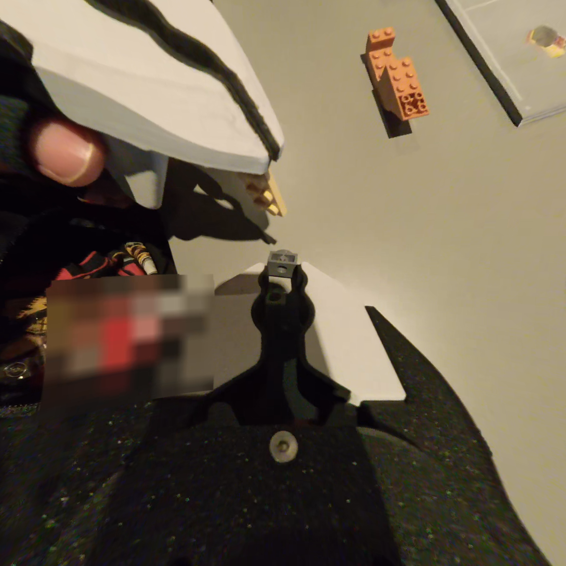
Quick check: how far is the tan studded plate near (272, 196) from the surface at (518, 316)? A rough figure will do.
15 centimeters
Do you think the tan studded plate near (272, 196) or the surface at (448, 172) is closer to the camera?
the tan studded plate near (272, 196)
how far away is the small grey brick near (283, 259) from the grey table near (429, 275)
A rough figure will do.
9 centimeters
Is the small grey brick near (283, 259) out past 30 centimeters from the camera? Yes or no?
no
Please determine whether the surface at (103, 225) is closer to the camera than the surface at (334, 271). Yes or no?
no
